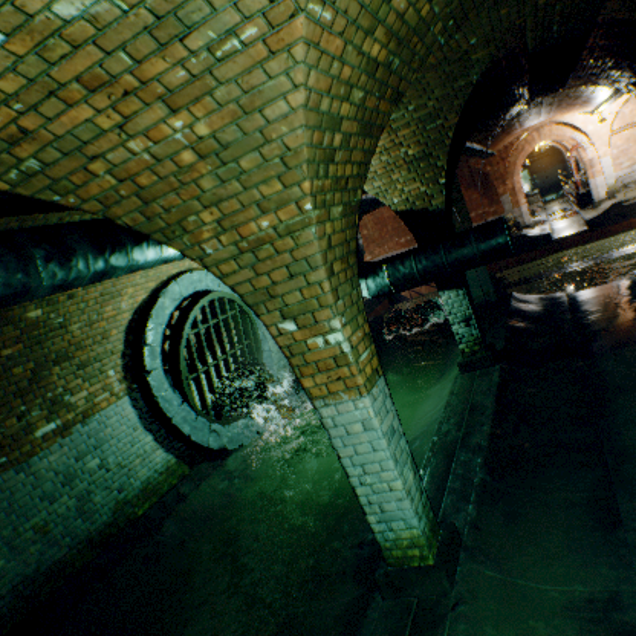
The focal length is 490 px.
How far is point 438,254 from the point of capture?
7583mm

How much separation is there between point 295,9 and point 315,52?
284mm

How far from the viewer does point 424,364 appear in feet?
35.9

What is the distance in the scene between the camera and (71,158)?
2.99m

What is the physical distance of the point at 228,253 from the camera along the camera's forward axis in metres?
3.43

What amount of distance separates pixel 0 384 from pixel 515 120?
51.2ft

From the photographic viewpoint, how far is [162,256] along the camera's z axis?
231 inches

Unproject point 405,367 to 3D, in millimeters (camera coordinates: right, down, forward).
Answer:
(2190, 1235, 11705)

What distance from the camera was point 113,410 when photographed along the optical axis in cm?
774

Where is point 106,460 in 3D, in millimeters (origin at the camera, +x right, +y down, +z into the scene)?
(-2990, 2086, 7390)

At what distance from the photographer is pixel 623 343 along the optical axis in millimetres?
7957

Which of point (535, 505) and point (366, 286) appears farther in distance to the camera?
point (366, 286)

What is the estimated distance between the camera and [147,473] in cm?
789

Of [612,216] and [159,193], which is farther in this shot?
[612,216]

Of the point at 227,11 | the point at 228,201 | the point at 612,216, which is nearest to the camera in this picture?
the point at 227,11

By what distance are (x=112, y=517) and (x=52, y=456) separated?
1222 millimetres

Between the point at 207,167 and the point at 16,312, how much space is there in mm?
4697

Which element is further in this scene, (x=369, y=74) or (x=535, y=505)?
(x=535, y=505)

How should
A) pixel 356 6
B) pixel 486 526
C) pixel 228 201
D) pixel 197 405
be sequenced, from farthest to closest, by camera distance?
pixel 197 405 → pixel 486 526 → pixel 228 201 → pixel 356 6

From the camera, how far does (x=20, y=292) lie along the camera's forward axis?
4.40 m

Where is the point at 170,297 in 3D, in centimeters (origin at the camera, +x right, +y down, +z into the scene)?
(-244, -32, 877)

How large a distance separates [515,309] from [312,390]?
29.1ft

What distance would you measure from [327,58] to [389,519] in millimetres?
3266
